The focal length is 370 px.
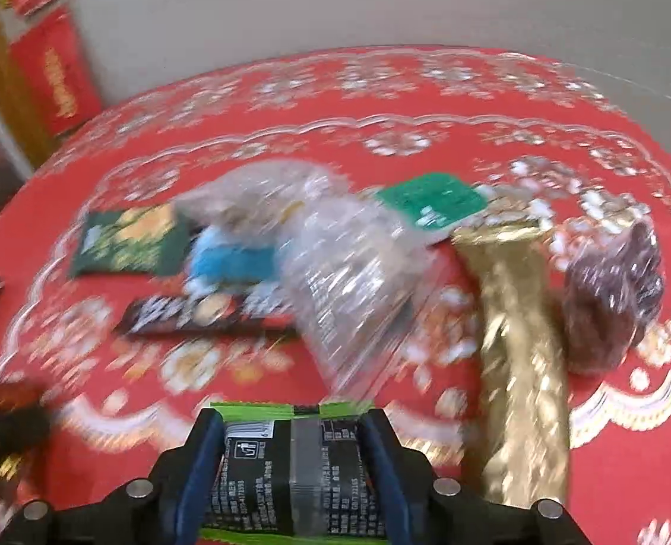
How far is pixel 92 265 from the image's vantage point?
0.201m

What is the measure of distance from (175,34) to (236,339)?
1.949 feet

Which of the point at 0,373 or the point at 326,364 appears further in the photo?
the point at 0,373

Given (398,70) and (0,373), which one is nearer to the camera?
(0,373)

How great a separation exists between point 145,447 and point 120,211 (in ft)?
0.543

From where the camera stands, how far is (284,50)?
525 mm

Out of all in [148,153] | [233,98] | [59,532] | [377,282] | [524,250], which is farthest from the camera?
[233,98]

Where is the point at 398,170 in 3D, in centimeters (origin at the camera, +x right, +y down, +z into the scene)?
(4.4, -7.1, 24.4)

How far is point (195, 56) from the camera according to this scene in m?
0.521

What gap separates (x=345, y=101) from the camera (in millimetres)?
341

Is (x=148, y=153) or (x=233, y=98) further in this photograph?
(x=233, y=98)

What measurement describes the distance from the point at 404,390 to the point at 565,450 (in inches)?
2.68

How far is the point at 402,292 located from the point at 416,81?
34.0cm

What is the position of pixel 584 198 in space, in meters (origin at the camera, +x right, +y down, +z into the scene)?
(0.177, -0.058, 0.211)

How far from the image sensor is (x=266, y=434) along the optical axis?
103mm

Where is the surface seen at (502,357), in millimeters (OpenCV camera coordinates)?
(56, 26, 111)

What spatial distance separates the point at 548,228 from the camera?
0.193 m

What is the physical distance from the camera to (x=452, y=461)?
0.116 meters

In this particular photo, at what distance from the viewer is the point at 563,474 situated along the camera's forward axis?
3.31 inches

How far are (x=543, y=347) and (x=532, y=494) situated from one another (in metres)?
0.052

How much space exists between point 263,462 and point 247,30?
0.622m

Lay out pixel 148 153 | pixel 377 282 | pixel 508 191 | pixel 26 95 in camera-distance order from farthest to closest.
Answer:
1. pixel 26 95
2. pixel 148 153
3. pixel 508 191
4. pixel 377 282

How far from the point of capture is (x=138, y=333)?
162 mm
